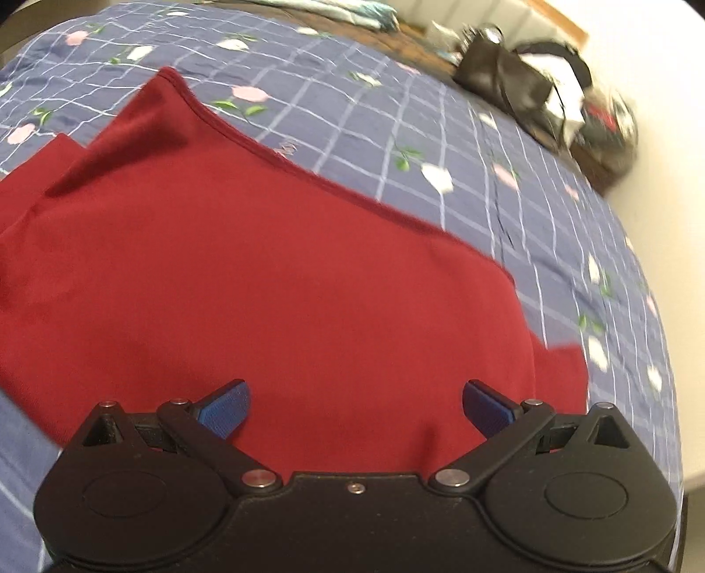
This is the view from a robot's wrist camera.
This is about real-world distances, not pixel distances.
Find the distance between the spot at (137, 398) and the spot at (150, 399).
Answer:
~0.8 cm
Find the distance between the spot at (310, 353) and the spot at (320, 50).
Answer:
~58.2 cm
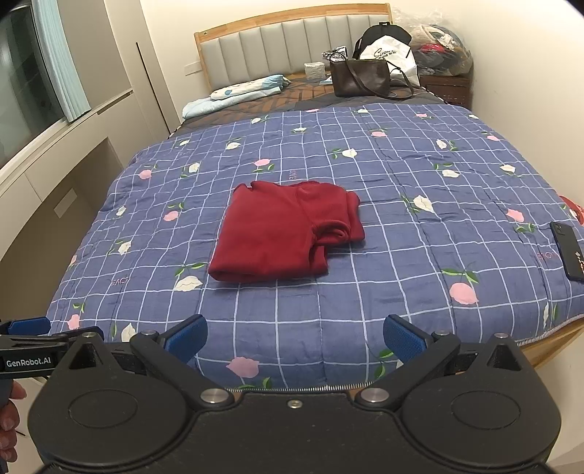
Find the distance between the spot at (162, 59) and the spot at (434, 192).
Answer:
~251.6 cm
Find the distance between the spot at (390, 297) and the spot at (136, 364).
Answer:
~39.7 cm
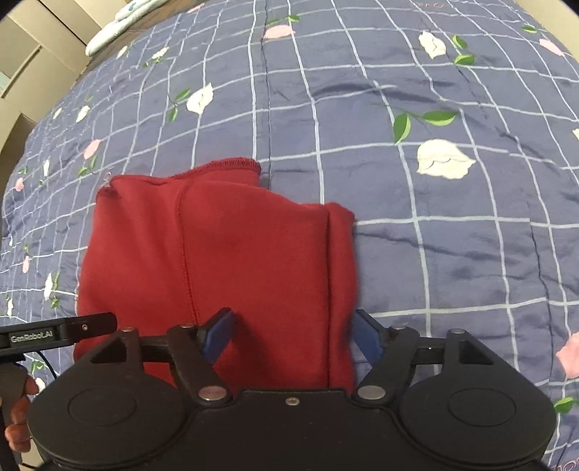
Find the distance between the spot at (252, 103) and the spot at (371, 131).
Answer:
~14.1 cm
Find the distance between the spot at (378, 269) and the spot at (115, 105).
Answer:
~53.0 cm
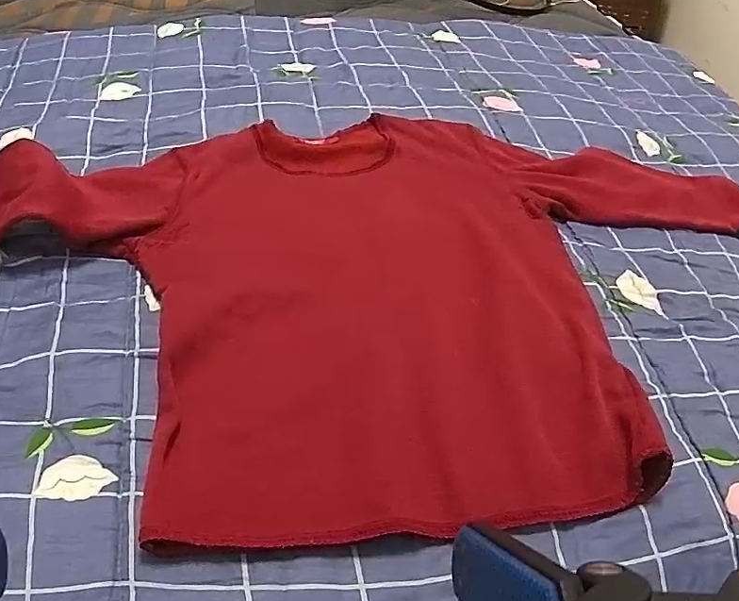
Find the distance between the spot at (236, 350) and the spot at (704, 289).
Answer:
~47.4 cm
Find the distance between the spot at (81, 424) and the spot at (130, 190).
Answer:
~30.3 cm
